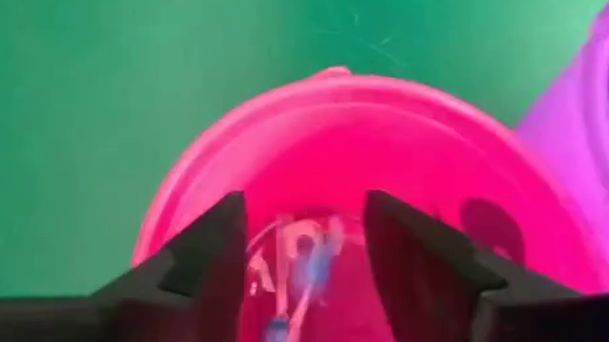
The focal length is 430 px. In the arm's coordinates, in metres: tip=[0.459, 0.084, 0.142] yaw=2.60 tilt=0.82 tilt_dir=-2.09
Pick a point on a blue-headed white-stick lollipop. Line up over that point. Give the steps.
Blue-headed white-stick lollipop: pixel (315, 269)
Spot straight below the gripper: (296, 281)
Offset right in the picture ≈ 0.010 m
Offset up in the picture ≈ 0.007 m
Picture right, in the arm's axes = (cos(yaw), sin(yaw)) = (cos(2.60), sin(2.60)) = (-0.857, 0.516)
Picture up, in the arm's axes = (-sin(yaw), cos(yaw)) = (-0.516, -0.857)
Move = offset right × picture right + offset up × picture up = 0.010 × (-0.857, 0.516) + 0.007 × (-0.516, -0.857) = (-0.012, -0.001) m
Target = tip + move = (0.459, 0.084) + (-0.012, -0.001) = (0.447, 0.083) m
Length of the move = √((-0.012)² + (-0.001)²) = 0.012 m
Already lined up (within 0.02 m)? 0.012 < 0.02, so yes
